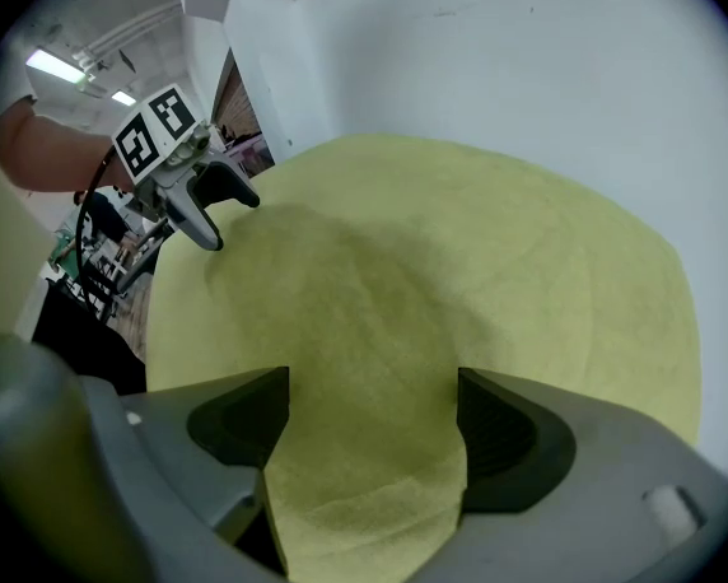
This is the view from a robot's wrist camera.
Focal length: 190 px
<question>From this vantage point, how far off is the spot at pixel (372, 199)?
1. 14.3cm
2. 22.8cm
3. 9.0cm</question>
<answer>2</answer>
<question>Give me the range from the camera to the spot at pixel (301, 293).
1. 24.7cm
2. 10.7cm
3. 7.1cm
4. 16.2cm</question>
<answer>4</answer>
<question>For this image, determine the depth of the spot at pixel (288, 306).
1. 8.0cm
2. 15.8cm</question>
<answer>2</answer>
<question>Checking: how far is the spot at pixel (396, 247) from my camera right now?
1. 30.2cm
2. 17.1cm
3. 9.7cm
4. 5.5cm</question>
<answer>2</answer>
